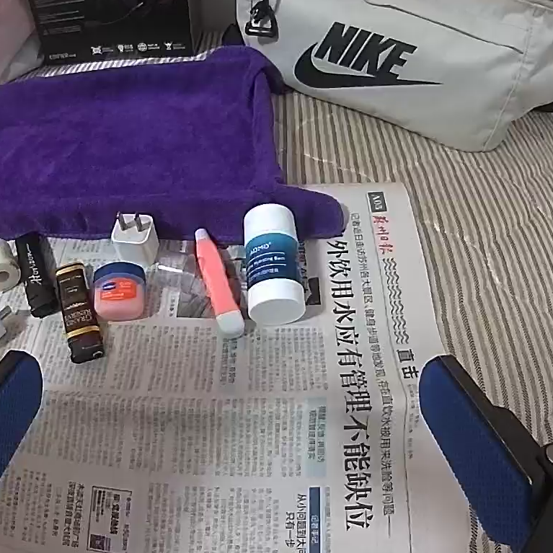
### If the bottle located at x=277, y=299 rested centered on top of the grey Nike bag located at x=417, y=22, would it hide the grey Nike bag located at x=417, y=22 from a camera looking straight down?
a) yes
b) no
b

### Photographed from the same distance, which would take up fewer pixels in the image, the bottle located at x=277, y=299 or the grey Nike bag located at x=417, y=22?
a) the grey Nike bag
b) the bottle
b

